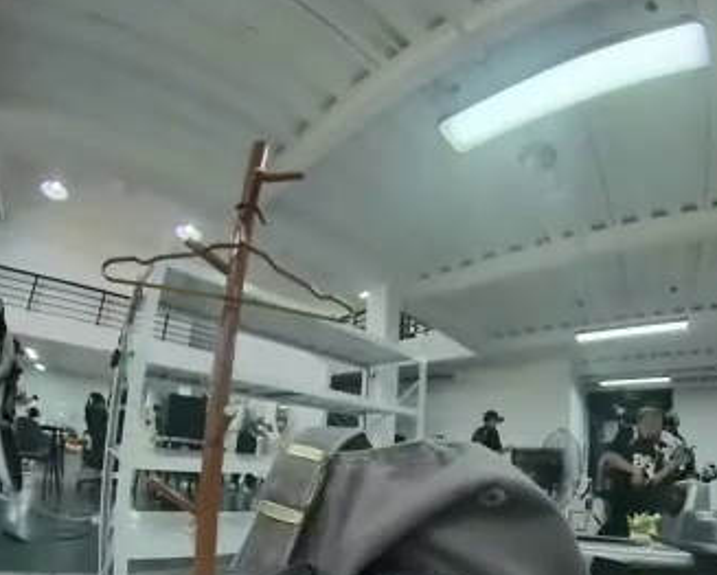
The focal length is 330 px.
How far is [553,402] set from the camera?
4.47 m

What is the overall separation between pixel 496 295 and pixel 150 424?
3.38m

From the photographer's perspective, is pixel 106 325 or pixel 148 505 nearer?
pixel 148 505

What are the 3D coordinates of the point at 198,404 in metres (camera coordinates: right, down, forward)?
(-1.688, 1.158, 3.067)

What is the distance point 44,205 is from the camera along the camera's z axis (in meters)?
4.35

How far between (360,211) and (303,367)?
296.7 centimetres

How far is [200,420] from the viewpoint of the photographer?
3.04 m

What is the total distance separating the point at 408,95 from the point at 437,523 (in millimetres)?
2073

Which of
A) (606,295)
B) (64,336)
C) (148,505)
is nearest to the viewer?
(148,505)

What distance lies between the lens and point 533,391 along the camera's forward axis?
4.63m

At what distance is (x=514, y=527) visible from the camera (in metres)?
0.09

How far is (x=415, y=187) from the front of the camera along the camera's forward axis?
244.5 cm

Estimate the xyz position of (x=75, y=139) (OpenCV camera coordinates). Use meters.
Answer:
(-1.623, -1.020, 1.642)

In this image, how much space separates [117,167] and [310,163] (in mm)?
1224

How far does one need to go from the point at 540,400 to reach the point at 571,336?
1.21 m

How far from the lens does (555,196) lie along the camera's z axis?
202.5 cm

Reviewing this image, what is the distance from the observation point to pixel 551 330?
13.589 feet

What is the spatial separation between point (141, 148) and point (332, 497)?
2.51m

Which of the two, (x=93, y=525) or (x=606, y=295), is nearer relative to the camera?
(x=93, y=525)

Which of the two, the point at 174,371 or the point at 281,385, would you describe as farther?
the point at 281,385

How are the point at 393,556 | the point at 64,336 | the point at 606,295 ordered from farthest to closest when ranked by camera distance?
the point at 64,336 → the point at 606,295 → the point at 393,556

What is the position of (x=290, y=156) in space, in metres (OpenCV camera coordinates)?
(-0.398, -0.812, 2.064)

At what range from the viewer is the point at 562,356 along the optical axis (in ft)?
15.43
